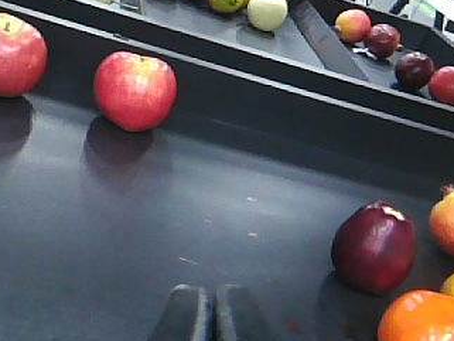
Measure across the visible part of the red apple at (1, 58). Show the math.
True size ~ 9.5 cm
Edge pixels: (1, 13), (1, 95)
Apparent size = 95 - 13 = 82 px
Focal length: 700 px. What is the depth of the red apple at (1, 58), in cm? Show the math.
Depth = focal length * true size / apparent size = 700 * 9.5 / 82 = 81.1 cm
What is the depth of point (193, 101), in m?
0.956
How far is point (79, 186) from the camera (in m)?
0.696
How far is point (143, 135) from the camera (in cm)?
85.2
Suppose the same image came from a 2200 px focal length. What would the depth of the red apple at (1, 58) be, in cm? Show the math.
Depth = focal length * true size / apparent size = 2200 * 9.5 / 82 = 254.9 cm
